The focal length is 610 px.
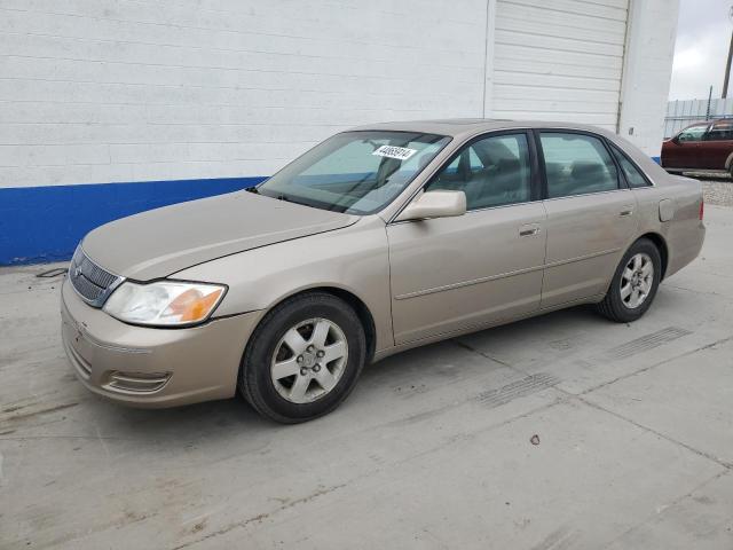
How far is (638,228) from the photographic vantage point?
4.51 metres

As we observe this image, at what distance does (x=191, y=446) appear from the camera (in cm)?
302

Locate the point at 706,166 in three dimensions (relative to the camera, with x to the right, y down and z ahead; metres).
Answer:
(8.63, -2.75, 15.61)

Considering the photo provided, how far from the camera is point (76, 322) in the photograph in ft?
9.79

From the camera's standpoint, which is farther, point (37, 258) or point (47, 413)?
point (37, 258)

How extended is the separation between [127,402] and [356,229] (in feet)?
4.62

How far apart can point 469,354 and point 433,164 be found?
1347 millimetres

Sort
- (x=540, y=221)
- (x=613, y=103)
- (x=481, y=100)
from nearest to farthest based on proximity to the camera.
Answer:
(x=540, y=221)
(x=481, y=100)
(x=613, y=103)

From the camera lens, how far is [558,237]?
13.2 feet

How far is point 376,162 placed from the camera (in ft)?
12.5

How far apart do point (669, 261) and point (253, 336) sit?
138 inches

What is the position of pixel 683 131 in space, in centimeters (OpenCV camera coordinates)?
(832, -378, 1614)

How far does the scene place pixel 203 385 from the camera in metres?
2.88

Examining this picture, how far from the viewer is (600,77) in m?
10.8

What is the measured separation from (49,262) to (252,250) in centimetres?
445

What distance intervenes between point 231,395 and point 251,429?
29 cm

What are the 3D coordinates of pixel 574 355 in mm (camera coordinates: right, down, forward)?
(1396, 542, 4125)

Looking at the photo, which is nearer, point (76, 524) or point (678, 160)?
point (76, 524)

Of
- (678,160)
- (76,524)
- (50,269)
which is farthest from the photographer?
(678,160)

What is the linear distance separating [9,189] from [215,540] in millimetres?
5184

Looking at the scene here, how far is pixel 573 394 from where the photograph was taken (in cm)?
355

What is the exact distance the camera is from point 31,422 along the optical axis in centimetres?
324

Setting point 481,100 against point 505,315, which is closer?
point 505,315
